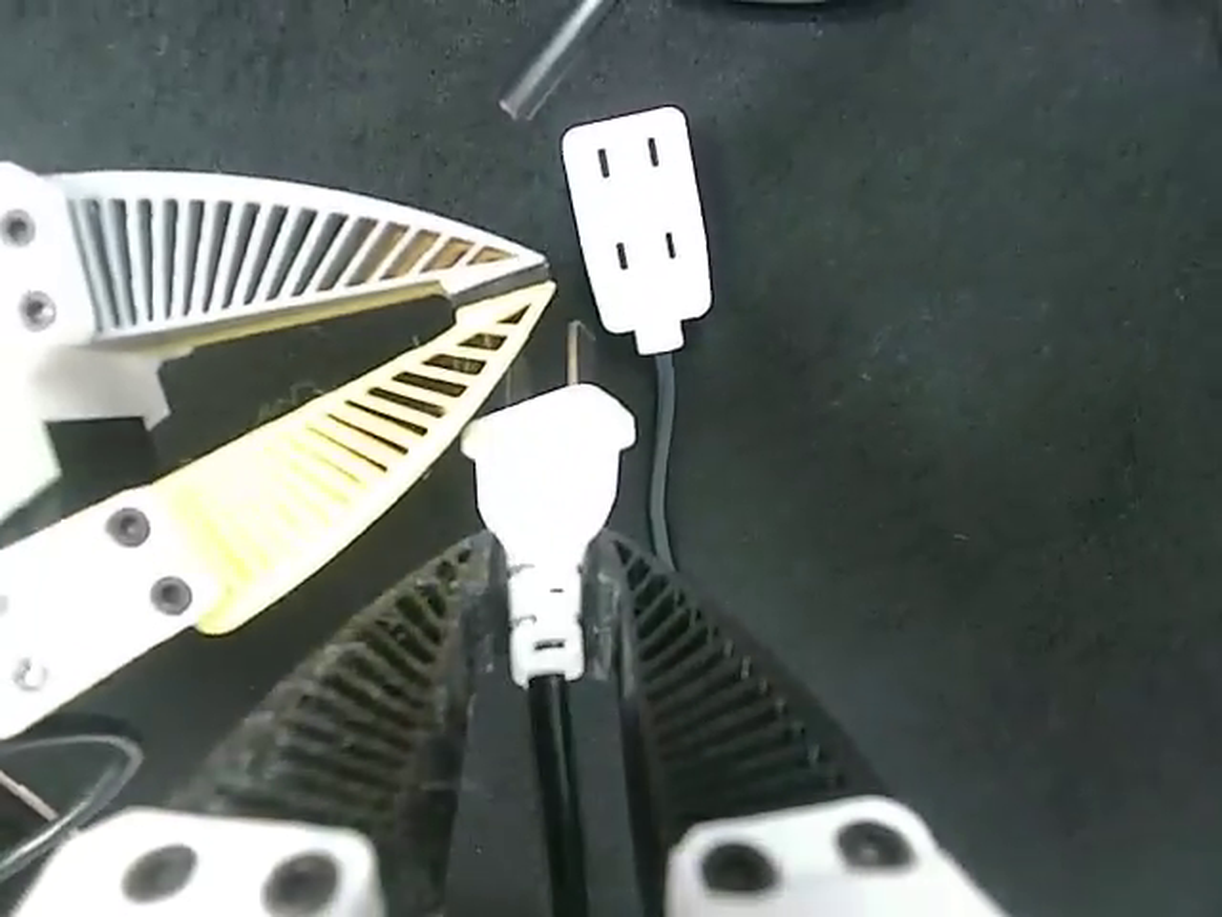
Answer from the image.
Query: For my lab report, what is the width of the white outlet socket?
Result: Approximately 3.0 cm
Query: Please tell me how long the white outlet socket is.
Result: Approximately 5.6 cm
Query: From where the camera stands, is the white two-prong plug or the white outlet socket closer?
Result: The white two-prong plug
Query: Not the pixel distance, the real one: how far is the white two-prong plug at (547, 453) from the white outlet socket at (640, 209)?
Result: Approximately 9.7 cm
